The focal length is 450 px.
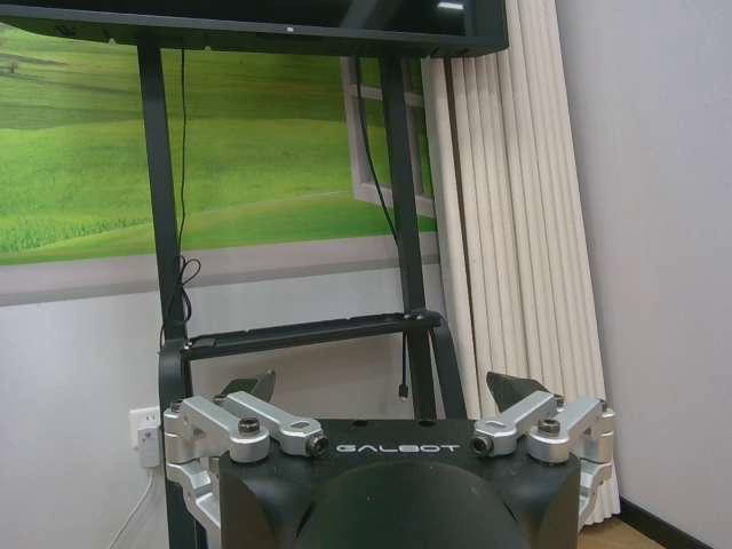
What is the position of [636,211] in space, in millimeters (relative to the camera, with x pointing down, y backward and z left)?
(-150, -1003, -628)

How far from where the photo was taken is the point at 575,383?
3.577ft

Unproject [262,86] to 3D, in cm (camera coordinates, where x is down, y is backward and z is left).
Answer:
(-46.1, -107.4, 23.3)

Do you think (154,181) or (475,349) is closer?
(154,181)

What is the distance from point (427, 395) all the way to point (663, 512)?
60.9 cm

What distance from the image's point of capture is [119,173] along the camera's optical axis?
99.4 centimetres

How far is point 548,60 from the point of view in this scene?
43.35 inches

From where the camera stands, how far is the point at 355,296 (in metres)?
1.121

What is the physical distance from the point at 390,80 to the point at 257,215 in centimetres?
44.1

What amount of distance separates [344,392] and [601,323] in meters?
0.672

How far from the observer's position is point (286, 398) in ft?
3.521

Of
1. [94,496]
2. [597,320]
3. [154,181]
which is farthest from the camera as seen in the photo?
[597,320]

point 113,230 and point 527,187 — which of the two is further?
point 527,187

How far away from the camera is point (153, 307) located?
1007 mm

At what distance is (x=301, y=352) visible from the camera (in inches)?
42.68

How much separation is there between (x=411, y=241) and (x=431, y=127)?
11.62 inches

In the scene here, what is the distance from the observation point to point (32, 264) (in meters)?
0.950
